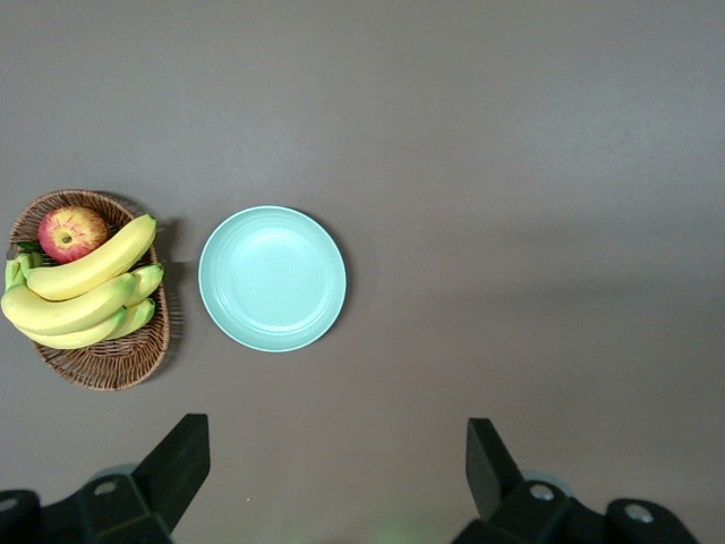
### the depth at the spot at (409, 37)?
54.3 cm

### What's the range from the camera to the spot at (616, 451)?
64.1 cm

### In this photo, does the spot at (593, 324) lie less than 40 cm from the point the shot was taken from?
no

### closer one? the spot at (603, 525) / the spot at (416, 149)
the spot at (603, 525)

